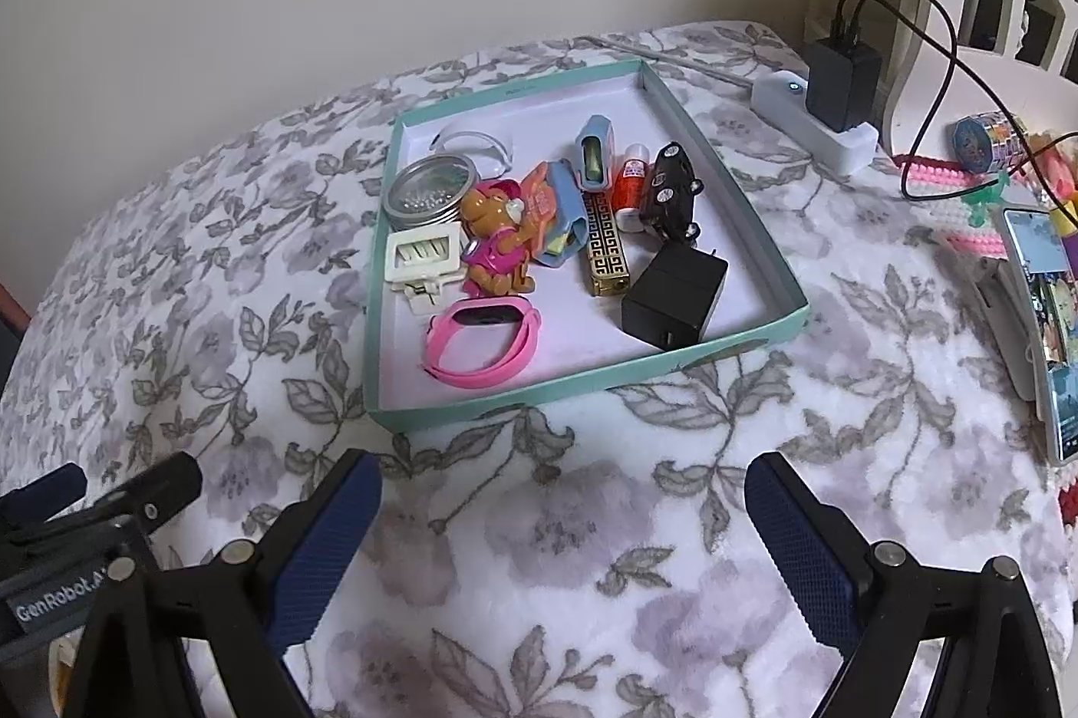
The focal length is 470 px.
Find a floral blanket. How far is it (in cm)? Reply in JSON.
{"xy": [560, 594], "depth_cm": 18.6}
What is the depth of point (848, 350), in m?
0.227
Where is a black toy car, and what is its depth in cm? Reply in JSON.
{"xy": [667, 209], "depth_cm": 24.5}
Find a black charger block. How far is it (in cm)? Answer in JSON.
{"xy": [667, 306], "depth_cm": 22.6}
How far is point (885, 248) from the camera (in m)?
0.260
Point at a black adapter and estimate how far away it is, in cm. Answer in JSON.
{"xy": [842, 87], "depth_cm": 26.0}
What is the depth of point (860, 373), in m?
0.218
